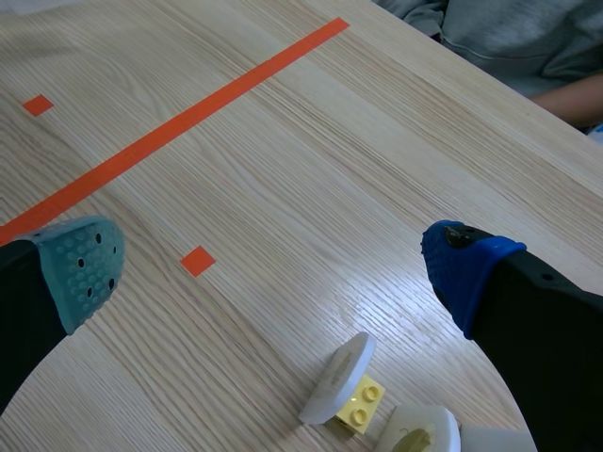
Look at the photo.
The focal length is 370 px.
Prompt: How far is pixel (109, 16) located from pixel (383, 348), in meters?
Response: 0.444 m.

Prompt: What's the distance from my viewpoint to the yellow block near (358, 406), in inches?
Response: 9.2 in.

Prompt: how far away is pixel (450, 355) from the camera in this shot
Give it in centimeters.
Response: 27.7 cm.

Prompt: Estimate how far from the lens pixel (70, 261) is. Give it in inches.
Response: 3.5 in.

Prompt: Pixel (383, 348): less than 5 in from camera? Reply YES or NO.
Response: NO.

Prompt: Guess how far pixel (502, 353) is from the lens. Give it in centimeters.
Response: 8.5 cm.

